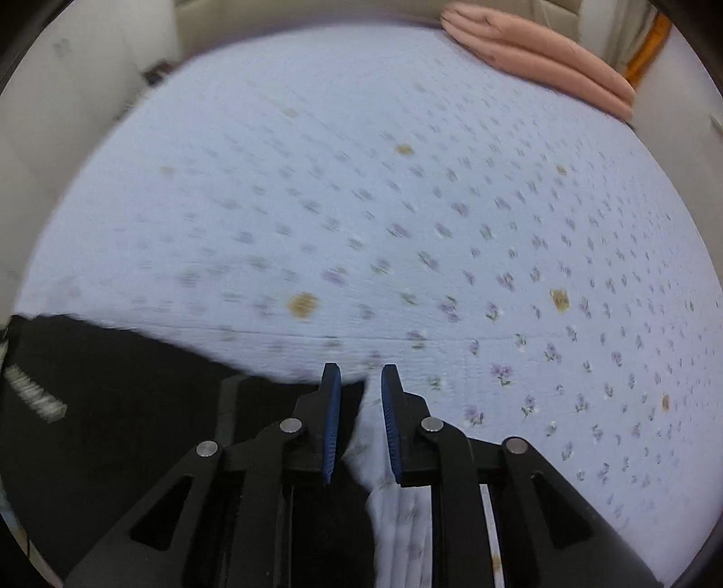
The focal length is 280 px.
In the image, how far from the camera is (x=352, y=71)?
1.408ft

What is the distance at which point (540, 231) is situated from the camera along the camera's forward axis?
252 mm

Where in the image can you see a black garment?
(118,407)

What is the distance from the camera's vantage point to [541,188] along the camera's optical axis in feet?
0.920

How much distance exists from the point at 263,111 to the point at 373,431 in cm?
47.6

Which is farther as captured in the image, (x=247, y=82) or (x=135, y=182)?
(x=247, y=82)

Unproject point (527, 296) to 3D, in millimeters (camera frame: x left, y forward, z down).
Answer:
(-150, 221, -4)

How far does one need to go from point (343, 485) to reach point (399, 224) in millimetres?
224

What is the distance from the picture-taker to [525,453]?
0.063 meters

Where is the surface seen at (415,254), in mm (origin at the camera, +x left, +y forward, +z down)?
(-48, 240, -40)

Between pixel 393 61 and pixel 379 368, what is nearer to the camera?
pixel 379 368

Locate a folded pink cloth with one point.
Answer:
[544, 49]

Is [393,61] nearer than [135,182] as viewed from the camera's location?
No

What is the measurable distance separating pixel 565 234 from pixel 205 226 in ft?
1.323

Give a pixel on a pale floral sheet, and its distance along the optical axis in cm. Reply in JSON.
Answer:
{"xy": [406, 203], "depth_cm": 26.5}

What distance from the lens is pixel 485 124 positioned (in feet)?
1.115

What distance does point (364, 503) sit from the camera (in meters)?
0.156

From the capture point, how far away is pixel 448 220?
0.840 feet

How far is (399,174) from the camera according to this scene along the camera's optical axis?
0.931 feet

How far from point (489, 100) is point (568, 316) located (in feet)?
1.404
